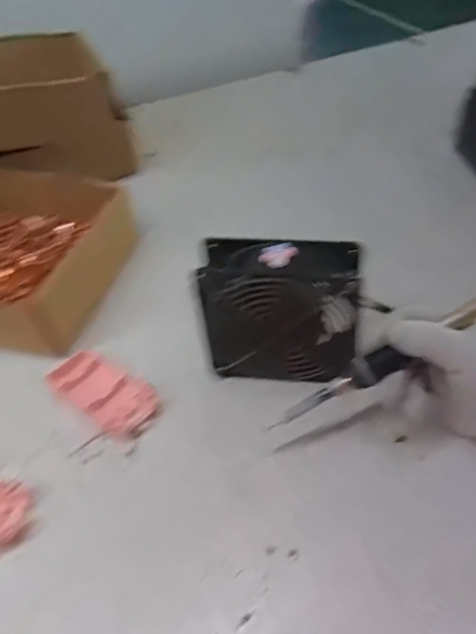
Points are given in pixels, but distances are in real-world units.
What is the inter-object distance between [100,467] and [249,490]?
11.6 centimetres

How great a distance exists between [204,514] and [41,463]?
137 mm

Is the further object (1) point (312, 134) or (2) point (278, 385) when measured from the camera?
(1) point (312, 134)

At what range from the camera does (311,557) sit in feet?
1.190

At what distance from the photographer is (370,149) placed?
28.98 inches

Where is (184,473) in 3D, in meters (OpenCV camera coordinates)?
(-0.039, 0.116, 0.417)

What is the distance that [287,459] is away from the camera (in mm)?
412

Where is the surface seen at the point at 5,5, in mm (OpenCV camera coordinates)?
(-466, -628, 1140)

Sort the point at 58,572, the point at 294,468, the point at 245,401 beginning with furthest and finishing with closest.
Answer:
the point at 245,401 > the point at 294,468 > the point at 58,572

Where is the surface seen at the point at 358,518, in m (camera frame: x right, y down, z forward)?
(0.083, 0.138, 0.376)

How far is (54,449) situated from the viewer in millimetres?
446

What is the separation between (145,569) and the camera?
1.210 ft

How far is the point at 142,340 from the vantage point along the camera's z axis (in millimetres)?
566

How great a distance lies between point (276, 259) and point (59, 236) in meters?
0.305

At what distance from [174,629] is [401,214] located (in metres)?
0.562

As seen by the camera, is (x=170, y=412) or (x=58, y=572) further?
(x=170, y=412)

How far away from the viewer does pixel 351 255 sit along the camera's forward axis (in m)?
0.391

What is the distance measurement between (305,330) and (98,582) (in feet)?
0.737

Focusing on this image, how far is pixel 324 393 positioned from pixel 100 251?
27.2 centimetres

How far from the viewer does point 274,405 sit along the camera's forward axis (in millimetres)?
444

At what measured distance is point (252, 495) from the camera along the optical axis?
39.7cm

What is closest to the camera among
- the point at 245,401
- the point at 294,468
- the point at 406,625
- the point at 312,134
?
the point at 406,625

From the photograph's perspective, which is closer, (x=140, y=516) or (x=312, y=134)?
(x=140, y=516)
